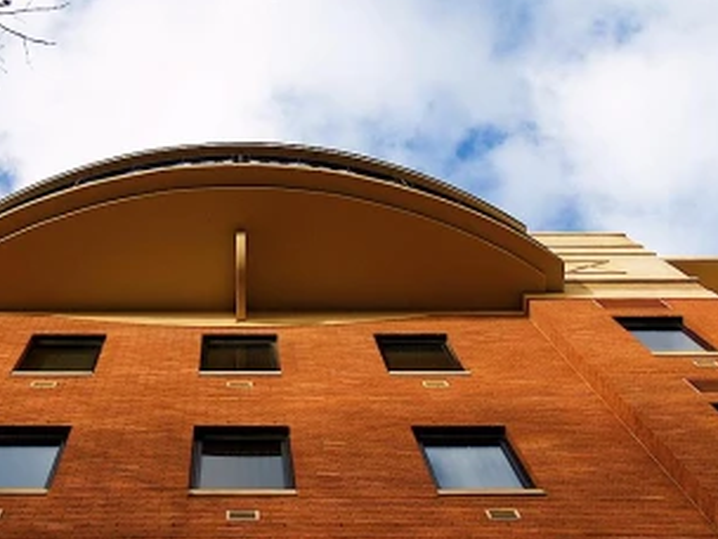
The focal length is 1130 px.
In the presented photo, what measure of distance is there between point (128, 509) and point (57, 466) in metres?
1.56

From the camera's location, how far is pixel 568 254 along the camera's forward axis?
25.0 meters

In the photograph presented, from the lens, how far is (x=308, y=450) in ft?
49.4

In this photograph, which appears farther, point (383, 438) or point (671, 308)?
point (671, 308)

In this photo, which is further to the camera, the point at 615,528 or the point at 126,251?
the point at 126,251

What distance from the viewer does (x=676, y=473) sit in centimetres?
1473

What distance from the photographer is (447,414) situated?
16.4m

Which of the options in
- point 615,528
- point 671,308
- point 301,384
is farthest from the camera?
point 671,308

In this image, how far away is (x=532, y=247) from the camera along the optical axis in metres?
21.6

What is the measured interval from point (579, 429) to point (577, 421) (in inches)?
9.8

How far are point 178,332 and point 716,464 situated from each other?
8.96 m

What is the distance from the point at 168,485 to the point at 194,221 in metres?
7.27

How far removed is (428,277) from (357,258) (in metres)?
1.39

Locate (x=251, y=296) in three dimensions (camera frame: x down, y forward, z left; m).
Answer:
(0.50, 20.67, 1.98)

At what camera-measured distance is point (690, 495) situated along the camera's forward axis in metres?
14.3

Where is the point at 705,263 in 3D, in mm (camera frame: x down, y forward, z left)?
(-101, 24453, -7104)

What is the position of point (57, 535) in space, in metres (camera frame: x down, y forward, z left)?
(3.08, 12.75, 3.48)

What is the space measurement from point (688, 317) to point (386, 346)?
538cm

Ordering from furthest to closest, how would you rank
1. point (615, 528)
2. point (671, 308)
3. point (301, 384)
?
point (671, 308) → point (301, 384) → point (615, 528)

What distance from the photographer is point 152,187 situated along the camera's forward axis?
66.0ft

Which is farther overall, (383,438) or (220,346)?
(220,346)

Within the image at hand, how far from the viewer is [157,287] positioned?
20500 millimetres

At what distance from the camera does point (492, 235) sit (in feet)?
69.9
